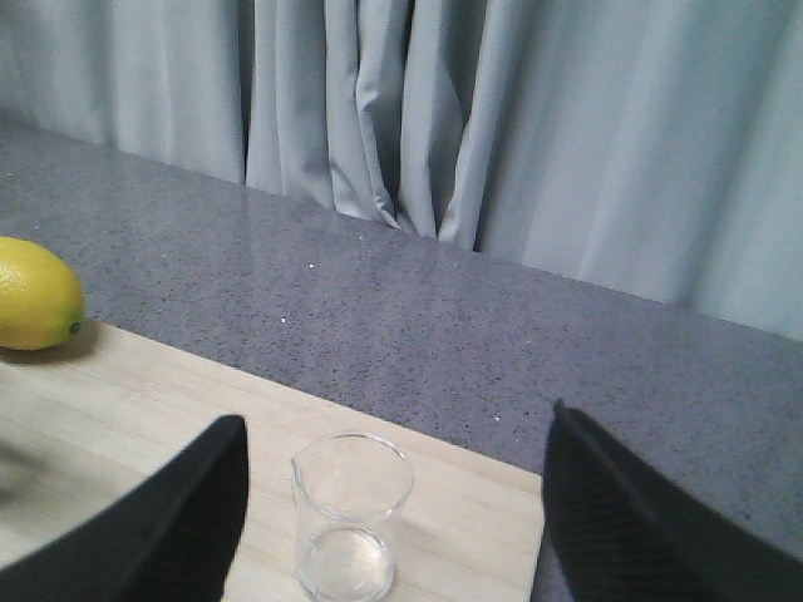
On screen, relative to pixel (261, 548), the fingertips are higher.
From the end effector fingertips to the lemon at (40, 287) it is 328 millimeters.
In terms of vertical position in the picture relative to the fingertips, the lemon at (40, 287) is further up.
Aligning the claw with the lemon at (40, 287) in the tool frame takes 211 millimeters to the left and 57 millimeters down.
